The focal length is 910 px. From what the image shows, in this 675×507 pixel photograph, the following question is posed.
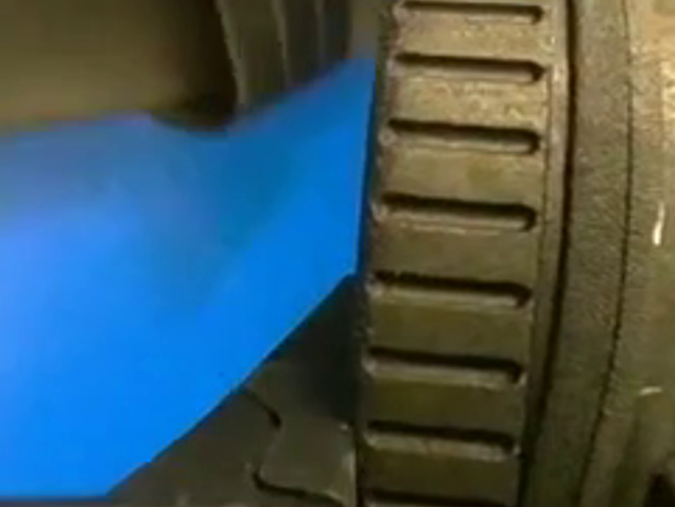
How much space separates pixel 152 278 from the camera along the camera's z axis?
35.5 cm

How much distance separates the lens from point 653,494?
0.06m

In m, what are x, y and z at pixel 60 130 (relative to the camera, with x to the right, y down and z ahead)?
(-0.094, -0.042, 0.312)

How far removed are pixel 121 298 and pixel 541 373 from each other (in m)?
0.29

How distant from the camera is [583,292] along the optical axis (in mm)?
69

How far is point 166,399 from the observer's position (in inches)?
14.79

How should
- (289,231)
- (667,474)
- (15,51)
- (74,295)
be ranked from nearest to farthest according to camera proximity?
1. (667,474)
2. (15,51)
3. (74,295)
4. (289,231)

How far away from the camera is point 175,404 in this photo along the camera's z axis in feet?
1.25

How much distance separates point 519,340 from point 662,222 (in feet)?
0.05

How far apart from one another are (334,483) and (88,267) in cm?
28.6

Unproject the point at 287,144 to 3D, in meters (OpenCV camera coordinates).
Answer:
(-0.021, -0.046, 0.380)

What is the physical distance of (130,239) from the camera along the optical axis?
34.3cm

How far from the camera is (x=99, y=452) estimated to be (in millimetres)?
362

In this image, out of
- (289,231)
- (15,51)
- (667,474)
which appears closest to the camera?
(667,474)

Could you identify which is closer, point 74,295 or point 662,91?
point 662,91

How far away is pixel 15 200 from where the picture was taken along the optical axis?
309mm

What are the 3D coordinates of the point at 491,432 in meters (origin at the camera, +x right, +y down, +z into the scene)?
(0.012, 0.014, 0.070)

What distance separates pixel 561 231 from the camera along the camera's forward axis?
0.07 metres

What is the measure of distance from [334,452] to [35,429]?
298mm

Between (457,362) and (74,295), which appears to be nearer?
(457,362)

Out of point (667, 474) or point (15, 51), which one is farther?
point (15, 51)

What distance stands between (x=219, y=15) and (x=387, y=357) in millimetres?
230

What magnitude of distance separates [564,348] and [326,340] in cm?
2.5
